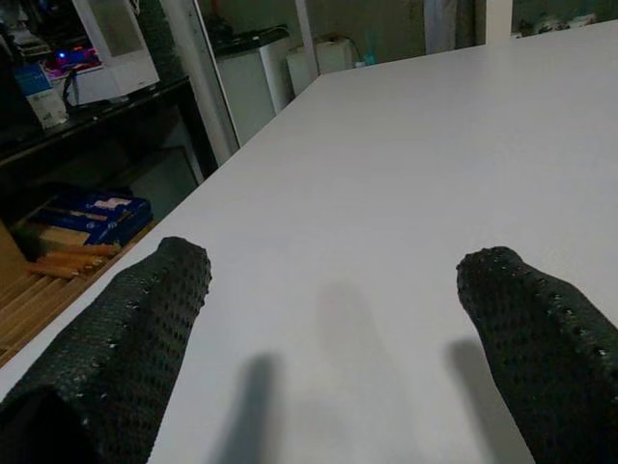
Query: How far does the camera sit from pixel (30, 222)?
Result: 40 in from the camera.
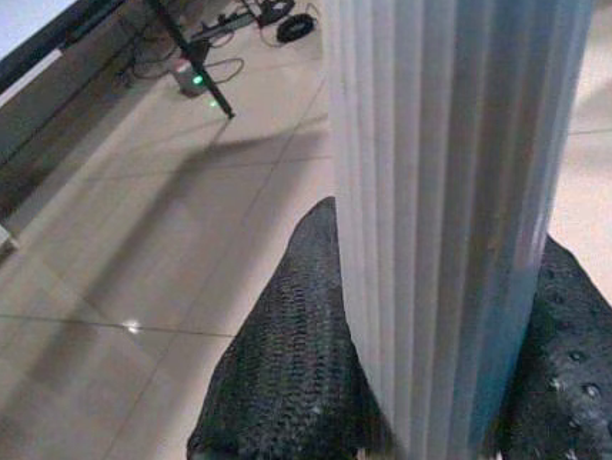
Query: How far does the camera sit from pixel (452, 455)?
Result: 3 in from the camera.
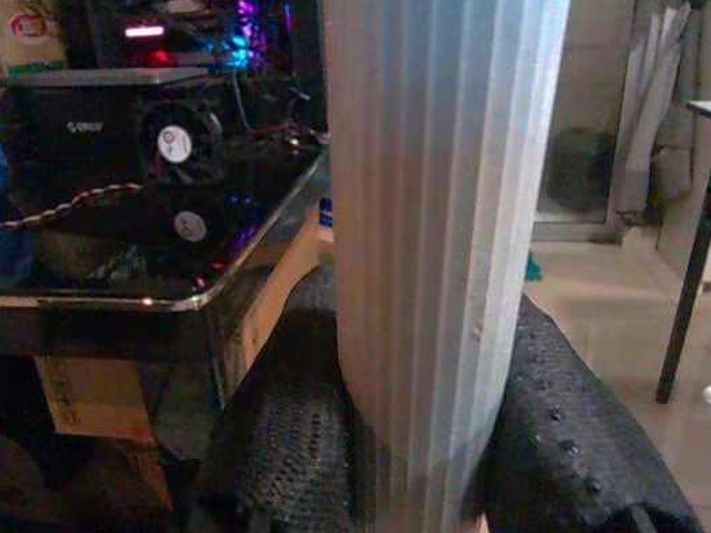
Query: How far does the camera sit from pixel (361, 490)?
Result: 3 in from the camera.
